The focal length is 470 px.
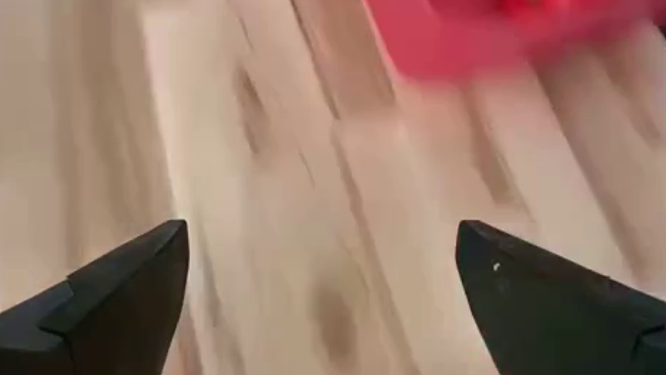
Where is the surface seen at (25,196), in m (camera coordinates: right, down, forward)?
(-0.156, 0.005, 0.223)

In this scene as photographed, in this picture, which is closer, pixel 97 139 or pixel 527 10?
pixel 97 139

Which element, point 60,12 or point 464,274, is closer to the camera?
point 464,274

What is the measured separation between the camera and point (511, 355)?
9.2 centimetres

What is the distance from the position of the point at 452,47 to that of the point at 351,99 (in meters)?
0.07

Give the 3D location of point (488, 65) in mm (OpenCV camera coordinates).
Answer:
(85, -67, 263)

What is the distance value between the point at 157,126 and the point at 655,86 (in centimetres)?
29.6

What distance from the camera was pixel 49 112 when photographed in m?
0.24

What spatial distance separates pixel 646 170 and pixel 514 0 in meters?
0.13

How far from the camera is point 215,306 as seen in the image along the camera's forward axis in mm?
223

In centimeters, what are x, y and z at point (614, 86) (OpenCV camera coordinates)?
(16.9, -6.1, 29.6)

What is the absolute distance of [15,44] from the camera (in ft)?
0.81

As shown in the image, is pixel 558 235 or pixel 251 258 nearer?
pixel 251 258

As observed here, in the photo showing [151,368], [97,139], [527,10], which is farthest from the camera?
[527,10]

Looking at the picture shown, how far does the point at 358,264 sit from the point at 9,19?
243mm

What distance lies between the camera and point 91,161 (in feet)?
0.77

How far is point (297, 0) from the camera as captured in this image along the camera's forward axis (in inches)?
11.13

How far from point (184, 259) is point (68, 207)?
0.16 metres

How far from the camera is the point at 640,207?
27.3 centimetres

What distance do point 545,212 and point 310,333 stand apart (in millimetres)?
141

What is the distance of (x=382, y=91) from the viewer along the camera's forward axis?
0.891ft

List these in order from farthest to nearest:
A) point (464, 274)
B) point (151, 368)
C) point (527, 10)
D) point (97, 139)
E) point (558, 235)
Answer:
point (527, 10) > point (558, 235) > point (97, 139) > point (464, 274) > point (151, 368)

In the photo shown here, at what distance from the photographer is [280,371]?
219 millimetres
